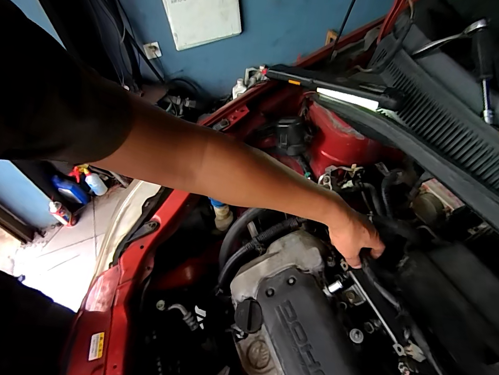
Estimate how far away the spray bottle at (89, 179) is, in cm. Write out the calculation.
Endpoints: (74, 166), (105, 194)
Real span ~ 22.7 cm
Apparent span = sqrt((105 - 74)**2 + (194 - 166)**2) = 42 px
Focal length ~ 280 px
Depth = focal length * real span / apparent span = 280 * 22.7 / 42 = 151.3 cm
